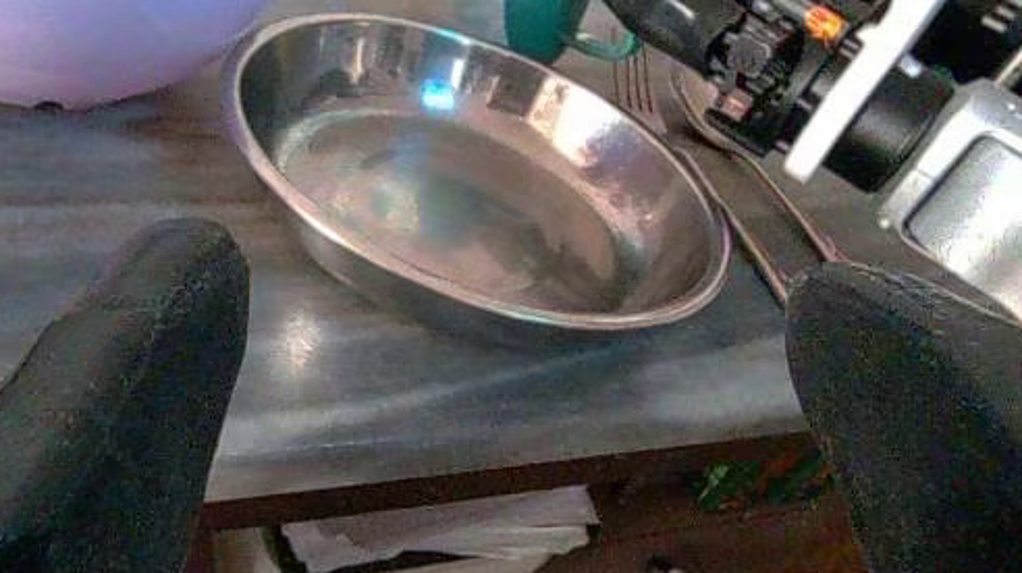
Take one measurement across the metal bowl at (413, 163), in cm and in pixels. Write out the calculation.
Real span ~ 14.5 cm
Edge pixels: (224, 83), (715, 293)
Span in the image = sqrt((715 - 224)**2 + (293 - 83)**2) = 534 px
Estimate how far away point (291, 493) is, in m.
0.195
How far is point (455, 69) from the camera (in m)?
0.321
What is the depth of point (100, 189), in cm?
23.3
